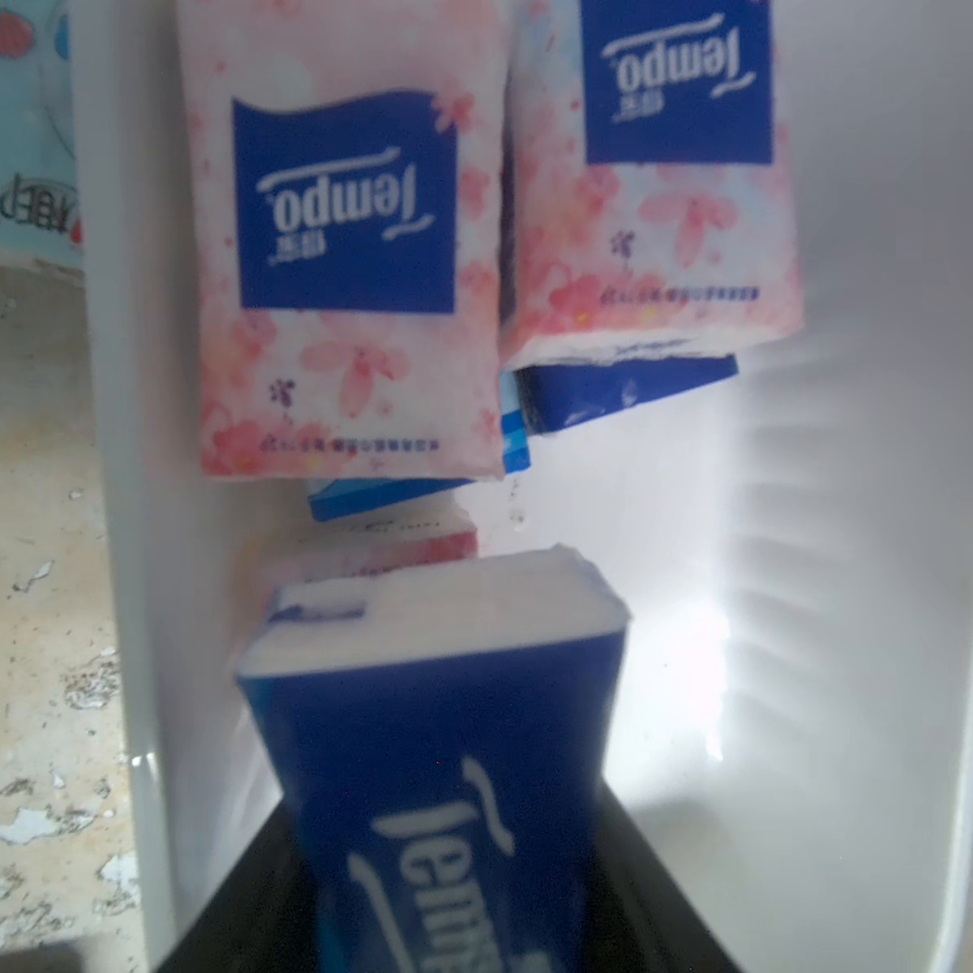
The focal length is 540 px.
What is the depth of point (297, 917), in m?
0.071
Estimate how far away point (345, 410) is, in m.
0.086
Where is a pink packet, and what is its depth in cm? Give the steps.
Location: (343, 99)
Edge pixels: (198, 239), (498, 239)
Apparent size = 498 - 198 = 300 px
Actual size ≈ 4.5 cm
Distance = focal length · actual size / apparent size = 540 · 4.5 / 300 = 8.1 cm
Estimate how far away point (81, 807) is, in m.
0.148
